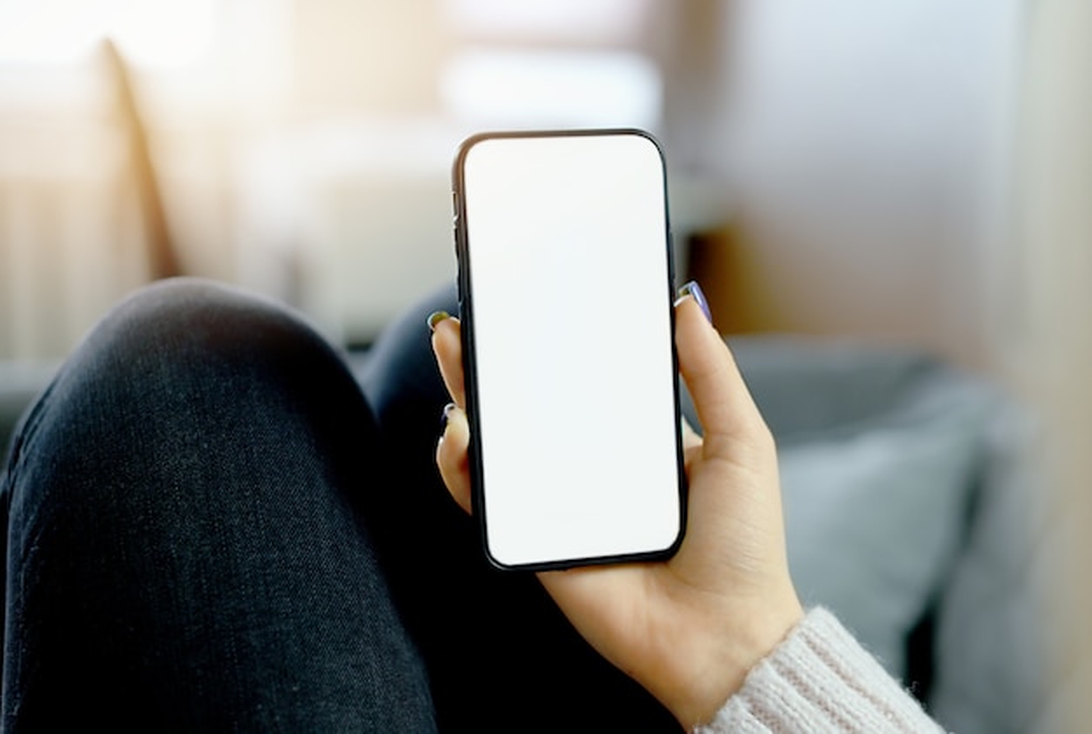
Planning a pinch grasp on the smartphone: how wide is it? Reply in plain English. 7.0 centimetres
What's the biggest dimension of the smartphone? Reply in plain English. Looks like 14.3 centimetres.
